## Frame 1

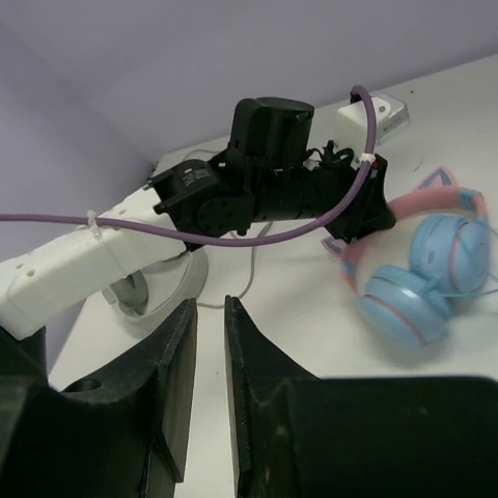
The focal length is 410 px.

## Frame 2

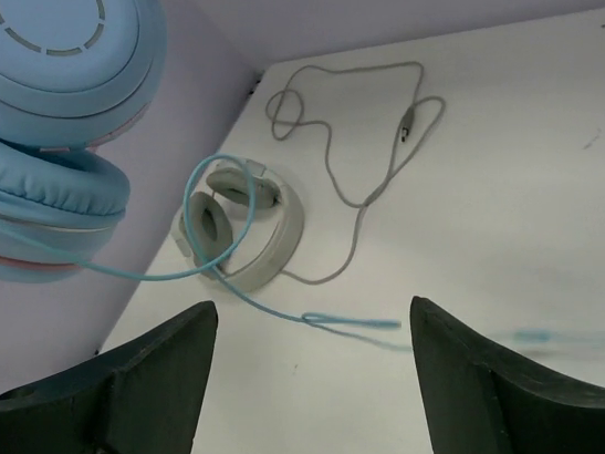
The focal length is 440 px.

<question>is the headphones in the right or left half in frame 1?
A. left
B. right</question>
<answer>B. right</answer>
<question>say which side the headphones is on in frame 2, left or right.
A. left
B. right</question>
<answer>A. left</answer>
